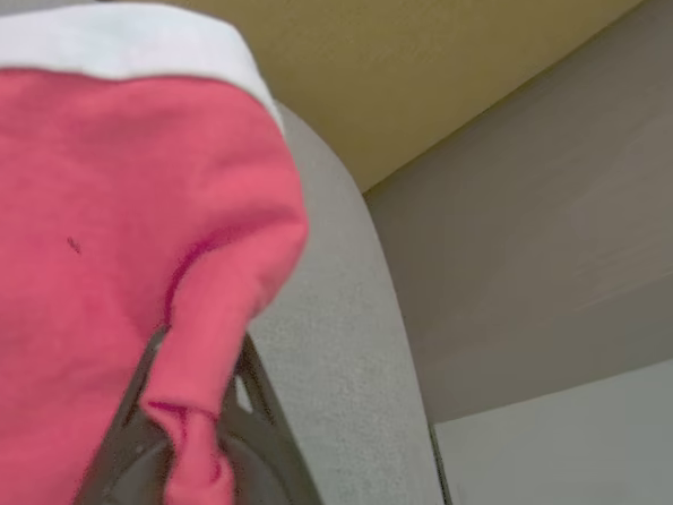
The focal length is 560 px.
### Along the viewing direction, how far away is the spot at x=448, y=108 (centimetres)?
51.6 cm

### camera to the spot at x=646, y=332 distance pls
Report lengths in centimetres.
56.0 cm

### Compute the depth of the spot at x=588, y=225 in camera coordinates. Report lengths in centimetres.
48.7 cm

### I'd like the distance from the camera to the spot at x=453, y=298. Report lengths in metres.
0.553 m

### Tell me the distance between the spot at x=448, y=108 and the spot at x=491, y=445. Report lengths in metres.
0.454 m

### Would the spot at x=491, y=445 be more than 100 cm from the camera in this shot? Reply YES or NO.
NO

